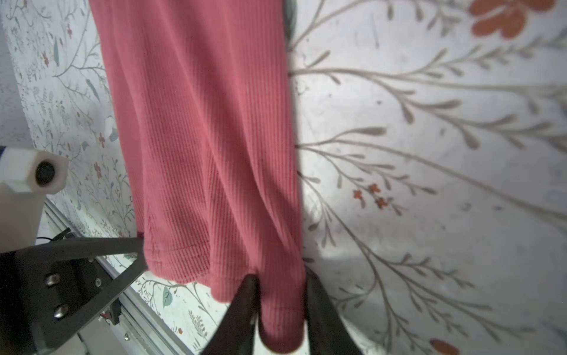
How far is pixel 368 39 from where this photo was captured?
0.215 feet

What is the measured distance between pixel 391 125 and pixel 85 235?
451 mm

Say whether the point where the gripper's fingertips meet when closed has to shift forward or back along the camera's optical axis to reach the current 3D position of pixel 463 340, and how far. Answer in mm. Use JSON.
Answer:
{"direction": "back", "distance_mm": 27}

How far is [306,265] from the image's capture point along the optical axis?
0.097 metres

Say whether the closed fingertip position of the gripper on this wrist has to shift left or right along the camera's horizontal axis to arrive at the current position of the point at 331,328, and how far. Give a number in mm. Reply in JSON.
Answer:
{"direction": "right", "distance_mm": 17}

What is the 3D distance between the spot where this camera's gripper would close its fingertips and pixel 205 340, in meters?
0.130

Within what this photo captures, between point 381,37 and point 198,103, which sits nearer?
point 381,37

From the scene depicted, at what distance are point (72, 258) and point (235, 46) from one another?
17.7cm

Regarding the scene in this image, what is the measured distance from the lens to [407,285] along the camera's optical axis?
74 millimetres

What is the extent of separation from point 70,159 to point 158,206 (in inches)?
11.42

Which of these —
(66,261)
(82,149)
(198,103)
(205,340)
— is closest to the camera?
(198,103)

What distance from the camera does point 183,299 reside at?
0.176 metres

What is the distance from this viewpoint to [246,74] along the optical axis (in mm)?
82

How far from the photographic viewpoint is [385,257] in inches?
3.00

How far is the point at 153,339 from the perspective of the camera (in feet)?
0.778

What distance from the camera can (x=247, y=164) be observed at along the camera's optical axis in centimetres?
9.2

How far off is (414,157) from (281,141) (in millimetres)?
49

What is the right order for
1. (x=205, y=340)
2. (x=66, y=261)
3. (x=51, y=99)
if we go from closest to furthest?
(x=66, y=261) < (x=205, y=340) < (x=51, y=99)

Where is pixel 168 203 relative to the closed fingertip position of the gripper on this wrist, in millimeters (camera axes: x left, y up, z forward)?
(63, 34, 17)

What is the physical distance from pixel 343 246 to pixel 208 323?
0.142m

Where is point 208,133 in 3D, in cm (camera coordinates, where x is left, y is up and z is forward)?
(3.4, 1.7, 9.3)

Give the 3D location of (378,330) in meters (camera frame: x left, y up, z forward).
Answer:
(-0.041, -0.062, 0.083)

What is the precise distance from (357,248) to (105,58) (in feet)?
0.683

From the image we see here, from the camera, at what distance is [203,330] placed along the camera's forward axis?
0.167 m

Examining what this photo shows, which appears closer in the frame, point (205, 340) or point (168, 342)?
point (205, 340)

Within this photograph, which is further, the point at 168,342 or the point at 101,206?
the point at 101,206

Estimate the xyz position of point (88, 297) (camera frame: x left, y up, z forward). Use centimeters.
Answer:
(15.4, -9.3, 15.8)
